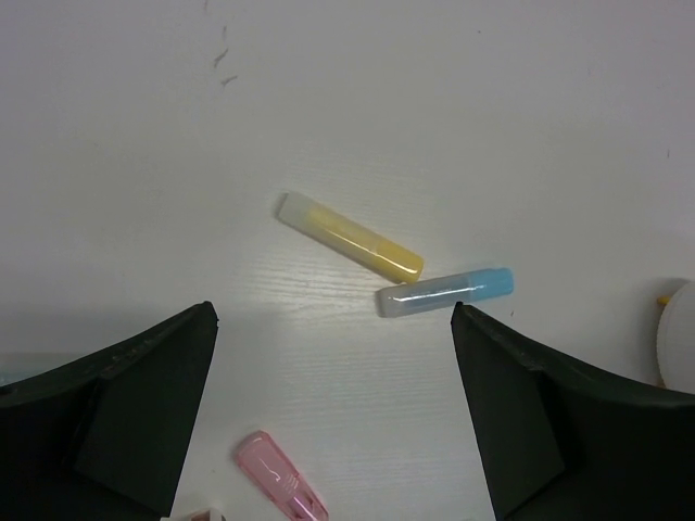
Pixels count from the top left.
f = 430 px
### the blue stick @ (445, 291), width
I need it in cm.
around 2.5 centimetres

### What depth would a depth sensor at the camera report for the pink stick @ (280, 488)? I need it in cm.
around 29.1 centimetres

### Distance from the pink stick @ (280, 488) to the yellow stick @ (350, 237)? I need it in cm.
around 18.3 centimetres

